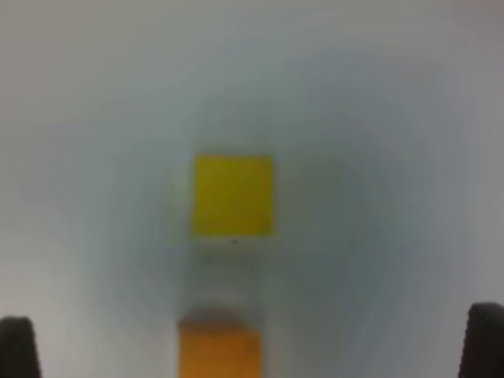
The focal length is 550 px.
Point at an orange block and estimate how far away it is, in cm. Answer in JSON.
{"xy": [220, 356], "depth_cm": 26.5}
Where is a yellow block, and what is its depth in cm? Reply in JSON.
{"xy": [233, 193], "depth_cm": 27.1}
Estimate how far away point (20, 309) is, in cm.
29.1
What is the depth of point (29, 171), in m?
0.300
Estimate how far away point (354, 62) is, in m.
0.333
